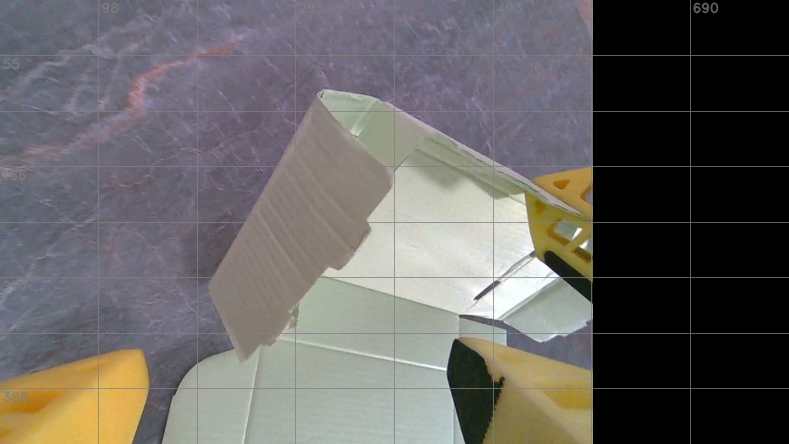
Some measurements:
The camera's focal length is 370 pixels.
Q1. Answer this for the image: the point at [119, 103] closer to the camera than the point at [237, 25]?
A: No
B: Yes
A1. B

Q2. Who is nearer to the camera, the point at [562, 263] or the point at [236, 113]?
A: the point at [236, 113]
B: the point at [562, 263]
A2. B

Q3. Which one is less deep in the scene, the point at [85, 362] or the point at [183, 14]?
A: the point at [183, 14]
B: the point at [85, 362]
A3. B

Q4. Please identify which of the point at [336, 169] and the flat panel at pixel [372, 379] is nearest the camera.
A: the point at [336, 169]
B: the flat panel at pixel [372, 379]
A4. A

